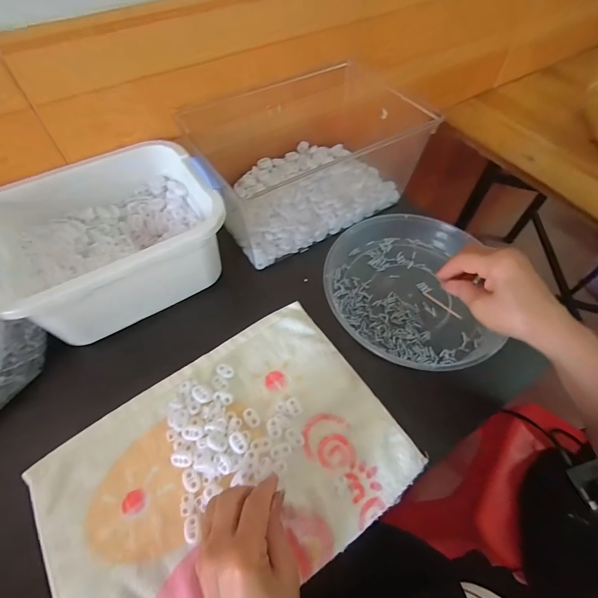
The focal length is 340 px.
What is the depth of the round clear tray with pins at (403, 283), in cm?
44.8
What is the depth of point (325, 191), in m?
0.46
